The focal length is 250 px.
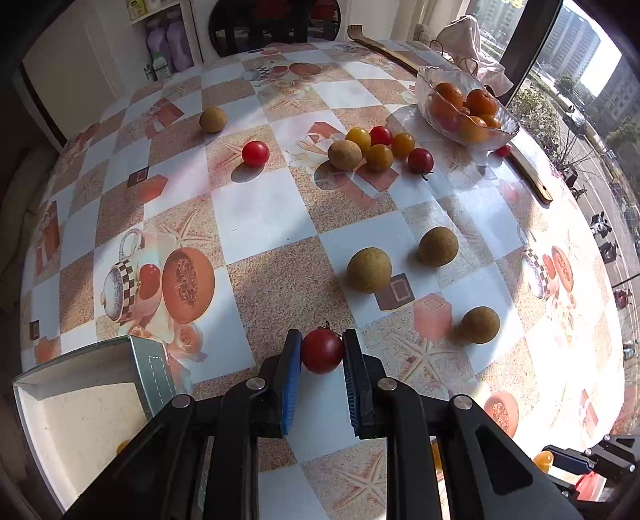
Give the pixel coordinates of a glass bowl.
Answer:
[464, 104]

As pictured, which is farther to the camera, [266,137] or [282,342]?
[266,137]

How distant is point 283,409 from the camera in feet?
0.233

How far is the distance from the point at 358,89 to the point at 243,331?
0.283 m

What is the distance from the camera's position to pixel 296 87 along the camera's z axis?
225 mm

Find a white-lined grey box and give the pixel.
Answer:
(92, 407)

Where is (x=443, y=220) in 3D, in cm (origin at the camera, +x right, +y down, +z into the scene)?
(9.5, -4.1, 17.3)

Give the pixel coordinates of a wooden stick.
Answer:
(527, 171)

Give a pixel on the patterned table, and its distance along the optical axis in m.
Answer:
(260, 216), 0.165 m

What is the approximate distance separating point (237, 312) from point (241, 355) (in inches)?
1.02

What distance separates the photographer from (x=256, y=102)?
0.214 meters

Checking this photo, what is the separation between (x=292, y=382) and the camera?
0.087 meters

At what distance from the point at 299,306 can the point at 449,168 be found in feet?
0.600

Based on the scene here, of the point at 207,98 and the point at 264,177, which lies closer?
the point at 264,177

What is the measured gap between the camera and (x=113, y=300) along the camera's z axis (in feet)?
0.453

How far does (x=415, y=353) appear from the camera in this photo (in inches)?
5.49

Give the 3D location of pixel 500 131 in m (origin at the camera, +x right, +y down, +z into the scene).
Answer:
(0.165, -0.132, 0.156)

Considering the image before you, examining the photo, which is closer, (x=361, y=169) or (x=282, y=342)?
(x=282, y=342)

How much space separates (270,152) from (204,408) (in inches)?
7.43

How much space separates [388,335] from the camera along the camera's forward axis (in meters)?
0.143

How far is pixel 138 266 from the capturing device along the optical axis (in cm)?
14.8

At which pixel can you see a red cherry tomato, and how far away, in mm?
[322,351], 110 mm
